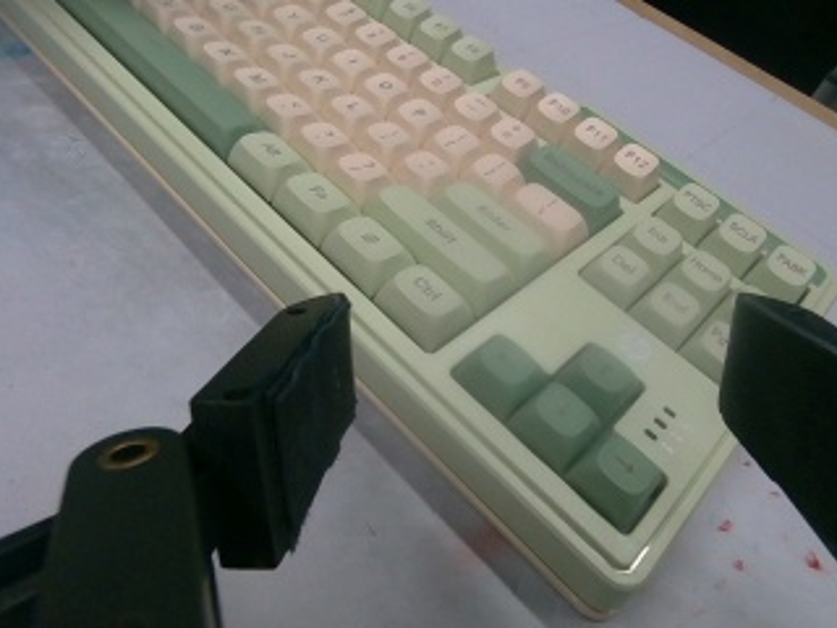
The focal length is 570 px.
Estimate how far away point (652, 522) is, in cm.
13.3
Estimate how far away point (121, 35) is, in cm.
19.6
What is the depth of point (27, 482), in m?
0.125
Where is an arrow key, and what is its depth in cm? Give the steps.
Pixel: (561, 404)
Edges: (532, 449), (581, 401)
Size in the image = √((581 - 532)² + (449 - 401)²) = 69 px
Real size ≈ 1.7 cm
Distance = focal length · real size / size in the image = 570 · 1.7 / 69 = 14.0 cm
